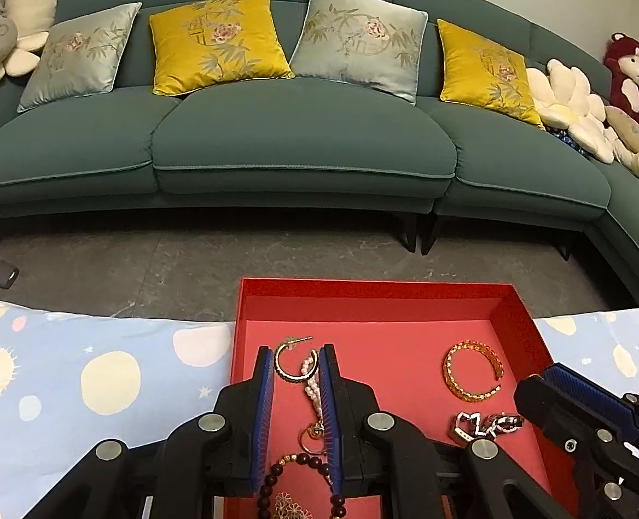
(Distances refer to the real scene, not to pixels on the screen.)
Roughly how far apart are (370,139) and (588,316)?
55.8cm

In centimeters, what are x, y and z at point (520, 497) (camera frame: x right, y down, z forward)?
(4.4, 5.0, 4.9)

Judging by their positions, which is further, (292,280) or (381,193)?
(381,193)

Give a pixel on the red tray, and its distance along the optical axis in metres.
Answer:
[522, 322], 0.254 metres

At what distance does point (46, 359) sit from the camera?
207mm

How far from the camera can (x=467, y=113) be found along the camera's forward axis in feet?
2.951

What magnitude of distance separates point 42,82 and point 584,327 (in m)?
1.461

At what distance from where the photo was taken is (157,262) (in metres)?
0.848

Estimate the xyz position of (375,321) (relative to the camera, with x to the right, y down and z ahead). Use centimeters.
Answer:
(4.8, 5.2, 28.4)

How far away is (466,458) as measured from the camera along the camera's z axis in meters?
0.064

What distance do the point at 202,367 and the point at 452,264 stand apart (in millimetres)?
889

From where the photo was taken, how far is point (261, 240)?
0.960m

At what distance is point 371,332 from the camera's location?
27.6cm

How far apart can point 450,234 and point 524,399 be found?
1.049 m

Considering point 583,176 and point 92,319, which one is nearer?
point 92,319

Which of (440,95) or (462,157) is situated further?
(440,95)

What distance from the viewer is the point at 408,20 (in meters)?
0.910

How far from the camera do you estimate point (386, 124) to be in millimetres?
753
